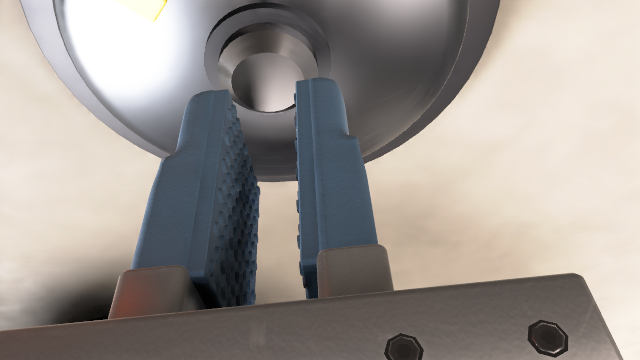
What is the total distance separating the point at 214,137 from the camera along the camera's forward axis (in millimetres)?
105

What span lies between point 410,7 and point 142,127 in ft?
0.305

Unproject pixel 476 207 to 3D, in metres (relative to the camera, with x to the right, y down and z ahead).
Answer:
(0.077, 0.014, 0.243)

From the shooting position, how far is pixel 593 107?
198mm

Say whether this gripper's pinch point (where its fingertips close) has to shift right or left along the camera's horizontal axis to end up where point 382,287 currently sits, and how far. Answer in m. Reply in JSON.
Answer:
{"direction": "right", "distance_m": 0.021}

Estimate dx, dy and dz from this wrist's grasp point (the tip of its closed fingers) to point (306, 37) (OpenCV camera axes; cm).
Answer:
(0.8, -2.9, 0.4)

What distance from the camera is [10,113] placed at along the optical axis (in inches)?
7.17

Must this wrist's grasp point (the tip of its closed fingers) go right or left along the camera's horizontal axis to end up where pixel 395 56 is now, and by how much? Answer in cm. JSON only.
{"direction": "right", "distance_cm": 3.4}

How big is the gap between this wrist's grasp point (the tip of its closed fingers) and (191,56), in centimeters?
3.7

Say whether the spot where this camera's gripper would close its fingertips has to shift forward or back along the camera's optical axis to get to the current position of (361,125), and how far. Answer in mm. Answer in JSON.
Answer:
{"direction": "forward", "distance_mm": 36}

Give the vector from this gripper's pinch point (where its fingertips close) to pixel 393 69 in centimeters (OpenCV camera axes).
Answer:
(3.4, -2.4, 1.9)

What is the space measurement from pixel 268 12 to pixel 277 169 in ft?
0.218

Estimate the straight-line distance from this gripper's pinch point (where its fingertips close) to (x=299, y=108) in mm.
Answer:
24

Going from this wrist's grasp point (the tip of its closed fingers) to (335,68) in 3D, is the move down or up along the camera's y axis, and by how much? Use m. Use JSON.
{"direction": "up", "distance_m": 0.023}

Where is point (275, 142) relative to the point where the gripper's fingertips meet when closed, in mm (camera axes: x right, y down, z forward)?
(-4, -3, 39)

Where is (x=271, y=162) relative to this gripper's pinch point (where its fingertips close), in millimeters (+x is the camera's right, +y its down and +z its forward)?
(-6, 4, 47)

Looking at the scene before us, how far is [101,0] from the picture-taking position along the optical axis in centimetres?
12.8

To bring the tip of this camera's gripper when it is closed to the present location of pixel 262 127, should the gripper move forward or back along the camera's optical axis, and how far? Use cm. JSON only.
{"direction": "forward", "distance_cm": 3.2}

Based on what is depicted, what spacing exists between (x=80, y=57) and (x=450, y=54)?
11.0 centimetres

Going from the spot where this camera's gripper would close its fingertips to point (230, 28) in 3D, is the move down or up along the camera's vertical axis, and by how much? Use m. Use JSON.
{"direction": "up", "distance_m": 0.030}
